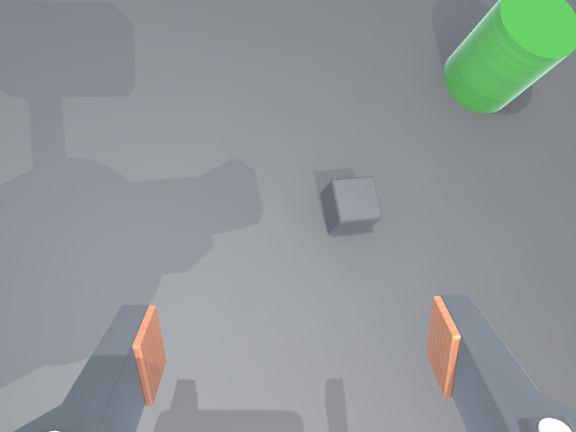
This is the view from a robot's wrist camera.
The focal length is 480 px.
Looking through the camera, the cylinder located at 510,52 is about 0.296 m away.
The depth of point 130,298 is 0.267 m.
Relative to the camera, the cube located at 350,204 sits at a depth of 0.281 m.
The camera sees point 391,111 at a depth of 0.338 m.
